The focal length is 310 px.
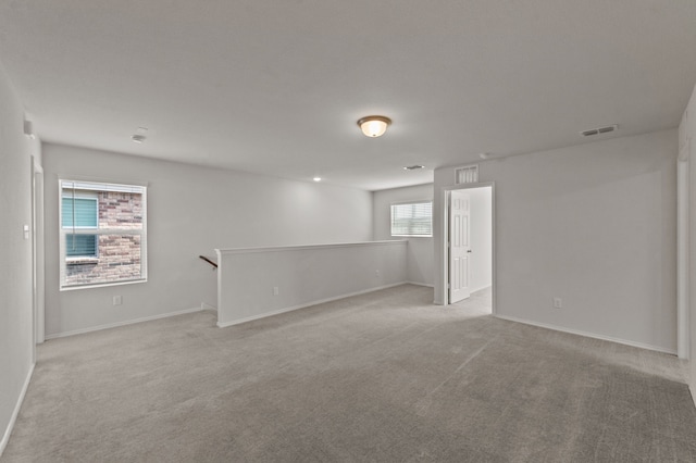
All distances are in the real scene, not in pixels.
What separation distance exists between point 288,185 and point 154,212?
2.72 metres

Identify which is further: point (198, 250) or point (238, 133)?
point (198, 250)

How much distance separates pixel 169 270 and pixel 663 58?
604 cm

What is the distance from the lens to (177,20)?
1.68 m

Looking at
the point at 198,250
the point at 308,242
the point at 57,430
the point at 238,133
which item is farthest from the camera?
the point at 308,242

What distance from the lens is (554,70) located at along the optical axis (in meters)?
2.20

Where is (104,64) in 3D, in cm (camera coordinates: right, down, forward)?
(-167, -114, 213)

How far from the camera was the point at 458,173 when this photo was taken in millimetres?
5406

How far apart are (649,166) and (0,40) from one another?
19.1 feet

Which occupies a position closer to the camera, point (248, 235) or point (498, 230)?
point (498, 230)

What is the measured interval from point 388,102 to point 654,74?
1937 mm

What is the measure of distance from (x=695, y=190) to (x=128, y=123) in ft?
17.2

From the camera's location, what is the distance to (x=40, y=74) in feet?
7.42

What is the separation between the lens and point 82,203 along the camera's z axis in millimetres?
4285

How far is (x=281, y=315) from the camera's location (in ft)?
16.4

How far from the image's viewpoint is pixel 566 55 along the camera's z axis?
202 centimetres

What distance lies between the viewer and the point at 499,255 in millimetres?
4809

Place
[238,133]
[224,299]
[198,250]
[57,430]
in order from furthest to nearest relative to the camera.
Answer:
[198,250] > [224,299] > [238,133] > [57,430]

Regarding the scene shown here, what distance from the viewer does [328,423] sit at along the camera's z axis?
222 centimetres

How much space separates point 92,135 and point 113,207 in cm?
122

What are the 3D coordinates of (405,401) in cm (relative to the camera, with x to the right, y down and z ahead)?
(46, 136, 248)

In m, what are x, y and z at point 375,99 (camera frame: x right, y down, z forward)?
(0.24, -1.15, 2.69)

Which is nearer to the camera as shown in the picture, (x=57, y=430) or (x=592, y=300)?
(x=57, y=430)
